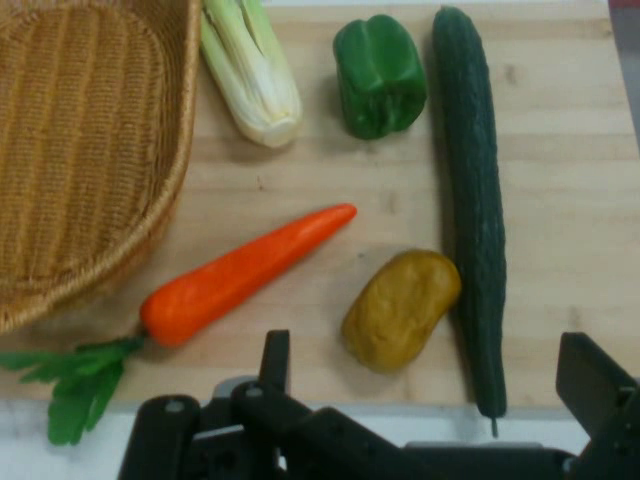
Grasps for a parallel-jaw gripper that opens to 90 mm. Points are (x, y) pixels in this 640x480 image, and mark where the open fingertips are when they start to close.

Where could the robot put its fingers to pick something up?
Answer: [[236, 242], [277, 294]]

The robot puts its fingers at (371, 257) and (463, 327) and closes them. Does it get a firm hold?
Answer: Yes

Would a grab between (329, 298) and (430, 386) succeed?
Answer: Yes

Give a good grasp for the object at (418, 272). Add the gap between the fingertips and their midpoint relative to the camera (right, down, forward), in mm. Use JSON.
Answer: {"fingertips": [[354, 282], [446, 344]], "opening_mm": 75, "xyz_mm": [54, 50, 416]}

